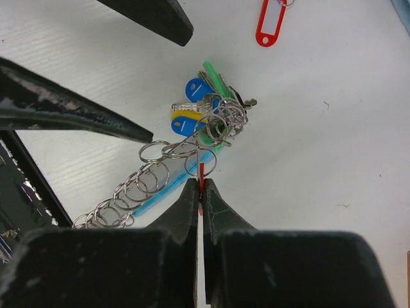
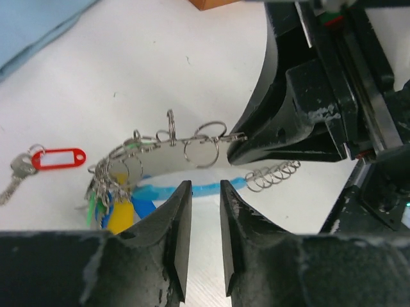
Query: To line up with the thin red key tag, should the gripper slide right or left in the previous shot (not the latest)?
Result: right
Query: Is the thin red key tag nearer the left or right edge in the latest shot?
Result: left
